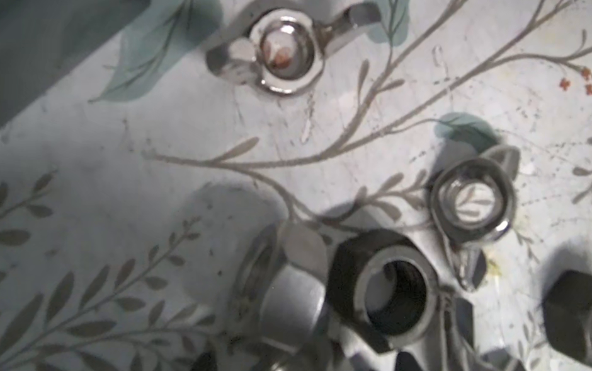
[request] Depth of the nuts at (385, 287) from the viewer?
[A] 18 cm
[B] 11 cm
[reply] B
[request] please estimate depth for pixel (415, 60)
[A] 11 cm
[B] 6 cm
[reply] A
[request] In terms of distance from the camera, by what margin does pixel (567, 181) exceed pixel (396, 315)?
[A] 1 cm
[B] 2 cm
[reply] B
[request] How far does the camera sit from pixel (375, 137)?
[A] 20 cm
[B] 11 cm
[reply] B
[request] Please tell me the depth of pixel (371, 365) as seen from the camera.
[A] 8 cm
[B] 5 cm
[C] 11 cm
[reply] C
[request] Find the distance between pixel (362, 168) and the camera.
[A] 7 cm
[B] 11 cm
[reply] B
